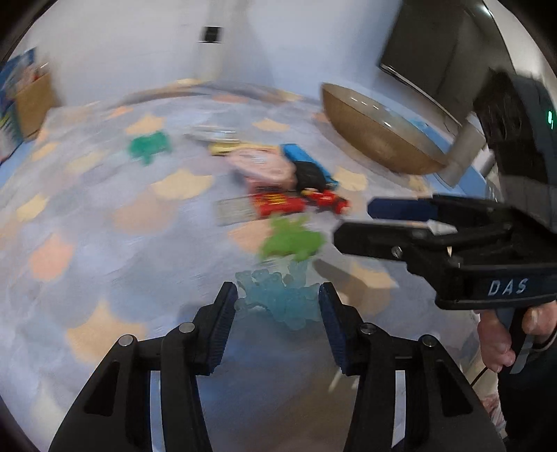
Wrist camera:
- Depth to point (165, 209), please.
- 15.6 cm
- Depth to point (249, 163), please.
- 17.2 cm
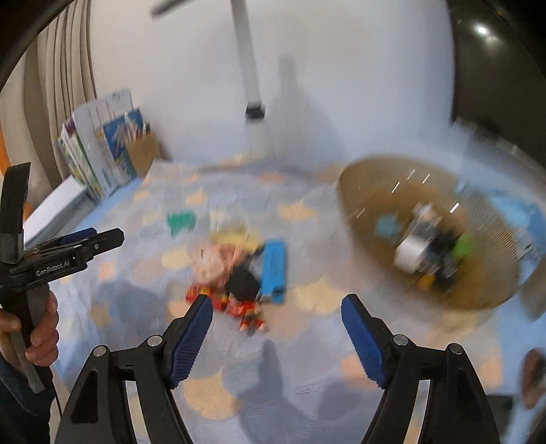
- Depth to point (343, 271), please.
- 22.4 cm
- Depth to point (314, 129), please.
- 38.4 cm
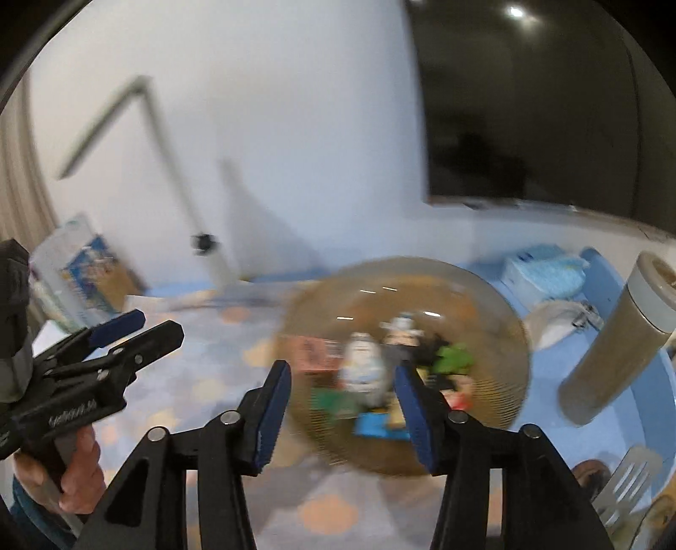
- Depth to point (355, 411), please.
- 24.2 cm
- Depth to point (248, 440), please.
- 6.6 cm
